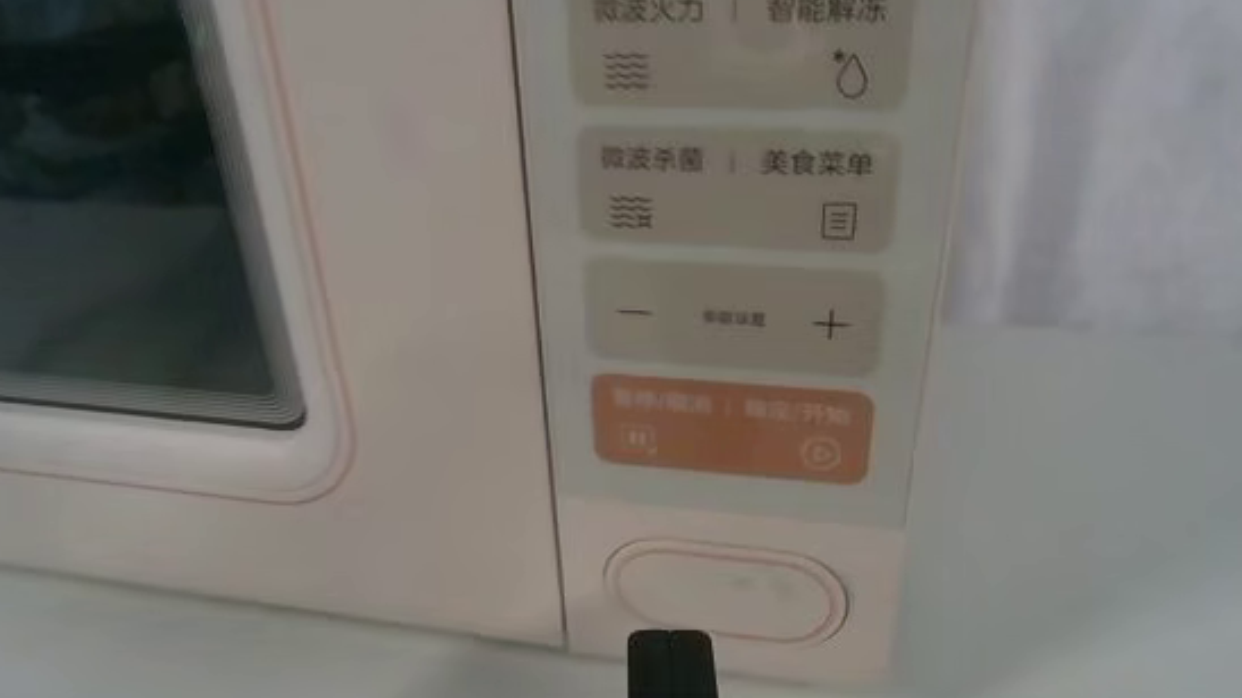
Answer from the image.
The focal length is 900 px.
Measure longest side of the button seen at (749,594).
around 5.7 centimeters
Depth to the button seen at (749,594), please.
It's roughly 21.0 centimeters from the lens.
